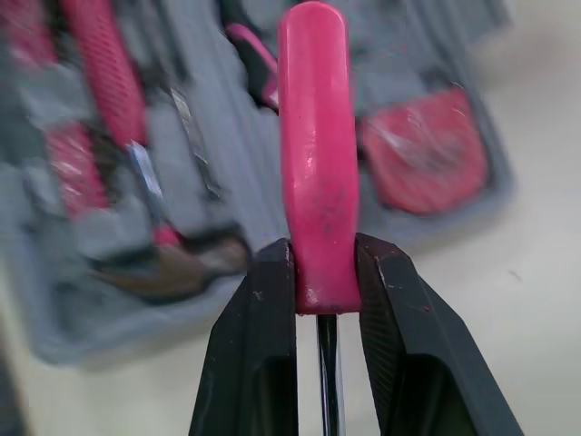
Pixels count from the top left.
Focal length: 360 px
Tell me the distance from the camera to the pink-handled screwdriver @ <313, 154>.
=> 9.0 cm or so.
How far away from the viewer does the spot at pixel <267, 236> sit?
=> Maybe 17.4 cm.
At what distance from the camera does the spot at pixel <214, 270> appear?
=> It's roughly 17.4 cm from the lens.
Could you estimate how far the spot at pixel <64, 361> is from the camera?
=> It's about 16.5 cm away.
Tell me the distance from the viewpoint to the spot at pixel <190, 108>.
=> 18.3 cm, roughly.
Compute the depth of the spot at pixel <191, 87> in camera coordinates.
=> Close to 18.3 cm.
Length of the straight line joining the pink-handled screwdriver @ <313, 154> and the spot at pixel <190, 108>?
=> That's roughly 11.7 cm.
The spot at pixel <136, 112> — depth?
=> The depth is 18.0 cm.
